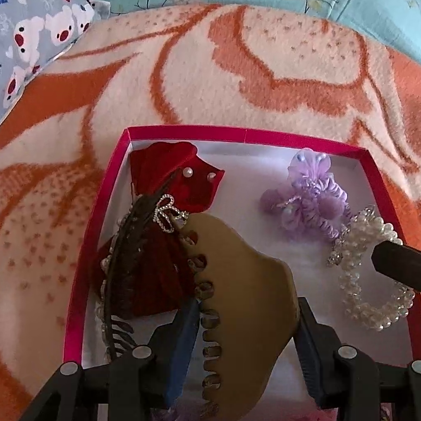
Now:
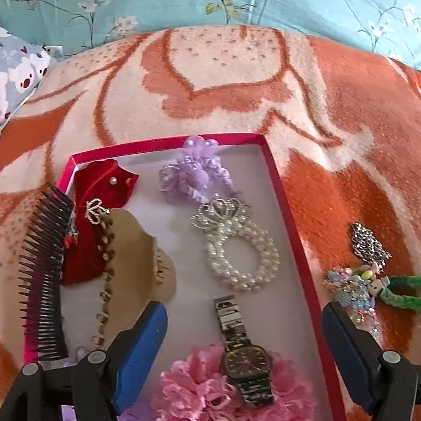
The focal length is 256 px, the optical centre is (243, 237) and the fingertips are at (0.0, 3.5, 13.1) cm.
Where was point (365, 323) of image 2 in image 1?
out of view
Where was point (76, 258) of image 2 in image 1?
[142, 280]
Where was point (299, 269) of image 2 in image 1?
[411, 309]
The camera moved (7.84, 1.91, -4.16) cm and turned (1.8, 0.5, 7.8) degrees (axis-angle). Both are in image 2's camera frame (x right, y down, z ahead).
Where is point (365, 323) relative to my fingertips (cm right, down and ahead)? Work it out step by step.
In image 1: out of view, so can't triangulate
Estimated depth ≈ 18.7 cm
Right of the camera ≈ 10.3 cm
Down from the camera ≈ 7.2 cm
From the fingertips = (right, down, depth) - fingertips = (10.3, 7.2, 18.7) - (0.0, 3.5, 13.1) = (10.3, 3.7, 5.6) cm
Between the fingers? no
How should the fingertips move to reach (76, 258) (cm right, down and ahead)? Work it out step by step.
In image 1: (142, 280)
Lens distortion: too large to triangulate
Estimated depth ≈ 17.2 cm
Right of the camera ≈ -13.3 cm
Down from the camera ≈ 1.7 cm
From the fingertips = (right, down, depth) - fingertips = (-13.3, 1.7, 17.2) - (0.0, 3.5, 13.1) = (-13.3, -1.8, 4.1) cm
Between the fingers? no
